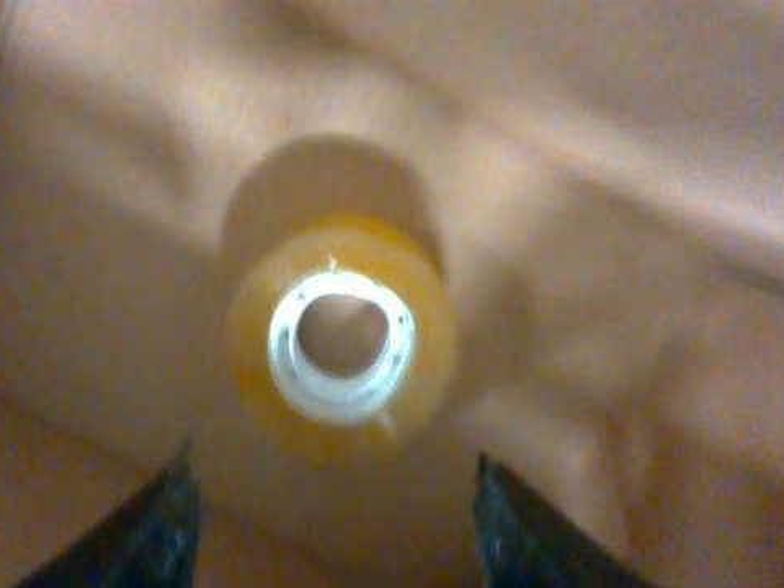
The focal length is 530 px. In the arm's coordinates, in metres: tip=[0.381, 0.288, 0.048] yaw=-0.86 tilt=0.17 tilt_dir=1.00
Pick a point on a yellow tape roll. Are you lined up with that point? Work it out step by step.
Yellow tape roll: at (338, 415)
Where the gripper would land: (349, 372)
Error right in the picture ≈ -0.003 m
Error up in the picture ≈ -0.011 m
Picture right, in the arm's axes = (cos(yaw), sin(yaw)) = (cos(-0.86), sin(-0.86)) = (0.652, -0.758)
Picture up, in the arm's axes = (-sin(yaw), cos(yaw)) = (0.758, 0.652)
Move = error right × picture right + error up × picture up = -0.003 × (0.652, -0.758) + (-0.011) × (0.758, 0.652) = (-0.010, -0.005) m
Target = tip + move = (0.381, 0.288) + (-0.010, -0.005) = (0.371, 0.283) m
Length of the move = √((-0.010)² + (-0.005)²) = 0.011 m
Lined up (within 0.02 m)? 0.011 < 0.02, so yes
